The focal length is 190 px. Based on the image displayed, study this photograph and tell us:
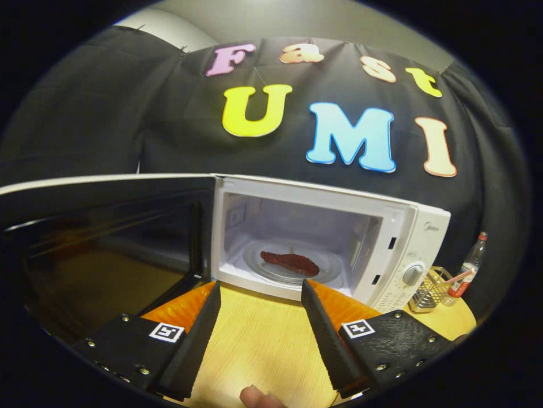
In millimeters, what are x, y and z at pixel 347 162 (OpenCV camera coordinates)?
(276, -171, 618)

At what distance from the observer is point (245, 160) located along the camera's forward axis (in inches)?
28.08

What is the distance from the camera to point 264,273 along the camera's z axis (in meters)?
0.329

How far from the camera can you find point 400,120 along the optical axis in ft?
1.751

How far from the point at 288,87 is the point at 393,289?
2.852 feet

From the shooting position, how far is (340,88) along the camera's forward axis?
1.983 ft

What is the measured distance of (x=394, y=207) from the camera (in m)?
0.213

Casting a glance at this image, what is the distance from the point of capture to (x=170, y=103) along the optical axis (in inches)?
28.83

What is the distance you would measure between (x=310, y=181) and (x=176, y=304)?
0.631m

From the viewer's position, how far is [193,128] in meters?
0.735

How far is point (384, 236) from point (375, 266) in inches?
2.22

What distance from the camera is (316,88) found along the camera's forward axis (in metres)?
0.632

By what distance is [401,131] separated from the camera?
21.07 inches

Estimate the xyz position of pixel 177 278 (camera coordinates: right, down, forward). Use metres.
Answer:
(-0.138, 0.125, 0.227)

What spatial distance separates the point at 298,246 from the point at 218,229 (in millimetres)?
261

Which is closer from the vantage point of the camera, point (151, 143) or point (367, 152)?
point (367, 152)

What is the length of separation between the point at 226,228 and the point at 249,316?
0.610 ft

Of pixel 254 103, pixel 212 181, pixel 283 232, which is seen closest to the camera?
pixel 212 181

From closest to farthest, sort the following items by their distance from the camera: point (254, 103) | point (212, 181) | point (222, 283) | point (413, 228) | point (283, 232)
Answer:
1. point (413, 228)
2. point (212, 181)
3. point (222, 283)
4. point (283, 232)
5. point (254, 103)

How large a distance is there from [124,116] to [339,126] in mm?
1001

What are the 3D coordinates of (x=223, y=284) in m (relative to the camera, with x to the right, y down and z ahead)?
(-0.094, 0.184, 0.329)

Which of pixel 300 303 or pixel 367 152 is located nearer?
pixel 300 303

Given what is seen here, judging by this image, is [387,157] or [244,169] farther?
[244,169]
